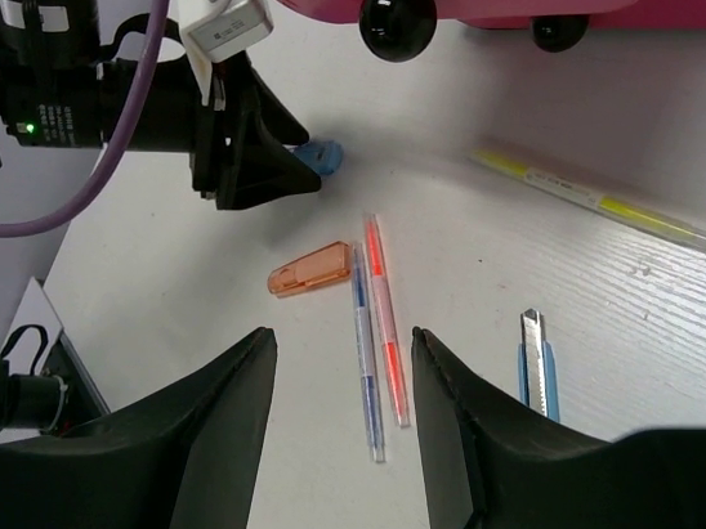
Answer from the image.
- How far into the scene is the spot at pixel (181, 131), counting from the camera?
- ~33.3 centimetres.
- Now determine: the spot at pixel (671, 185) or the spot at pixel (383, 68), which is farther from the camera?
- The spot at pixel (383, 68).
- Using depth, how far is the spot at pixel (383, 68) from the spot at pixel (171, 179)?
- ~30.9 centimetres.
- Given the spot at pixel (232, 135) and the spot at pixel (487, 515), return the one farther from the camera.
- The spot at pixel (232, 135).
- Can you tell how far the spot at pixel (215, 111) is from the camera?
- ~32.6 centimetres.
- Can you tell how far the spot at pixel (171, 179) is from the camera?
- ~60.0 centimetres.
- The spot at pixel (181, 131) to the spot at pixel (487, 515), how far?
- ~32.3 centimetres.
